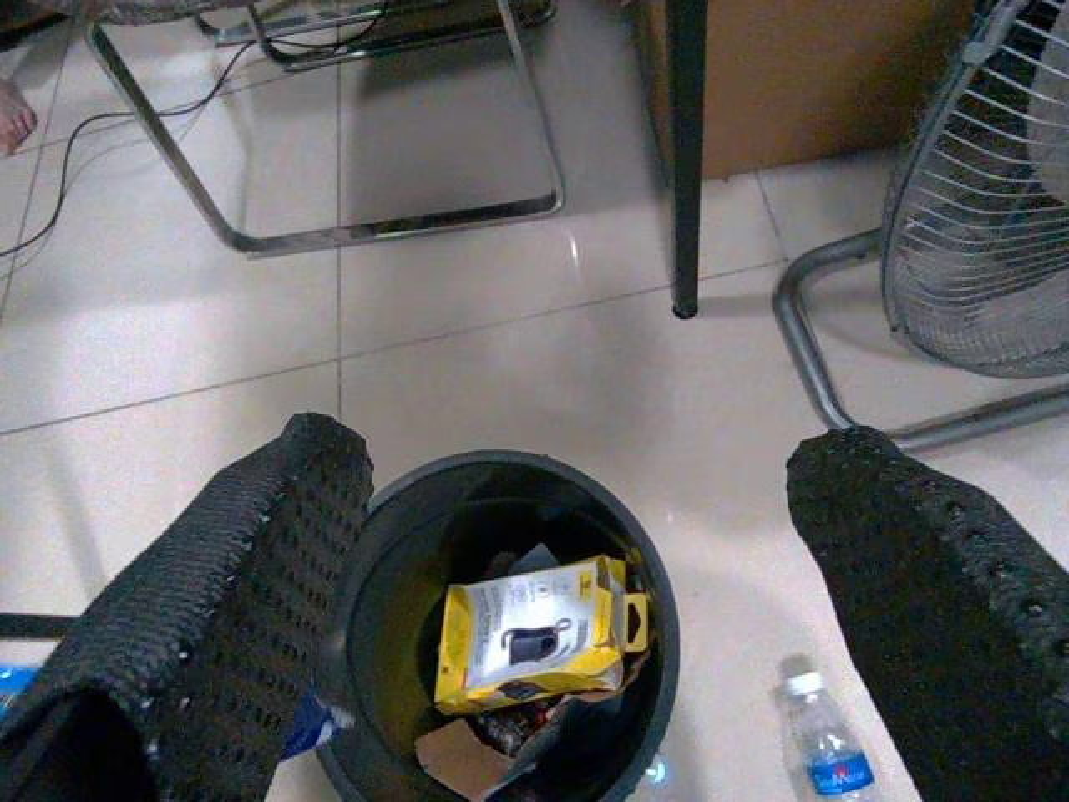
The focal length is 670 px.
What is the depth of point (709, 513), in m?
0.68
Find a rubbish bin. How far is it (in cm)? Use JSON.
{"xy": [470, 508], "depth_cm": 56.7}
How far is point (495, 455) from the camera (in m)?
0.47
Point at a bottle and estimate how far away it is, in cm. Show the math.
Position in the image: (837, 767)
Opposite edges: (802, 752), (851, 731)
Size in the image = √((851 - 802)² + (752 - 731)²) = 53 px
Real size ≈ 4.6 cm
Distance from the camera = focal length × real size / size in the image = 670 × 4.6 / 53 = 58.2 cm
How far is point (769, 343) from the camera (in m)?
0.73
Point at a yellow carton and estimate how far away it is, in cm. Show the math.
Position in the image: (543, 634)
Opposite edges: (528, 573), (548, 695)
Size in the image = √((548 - 528)² + (695 - 573)²) = 124 px
Real size ≈ 9.9 cm
Distance from the camera = focal length × real size / size in the image = 670 × 9.9 / 124 = 53.5 cm
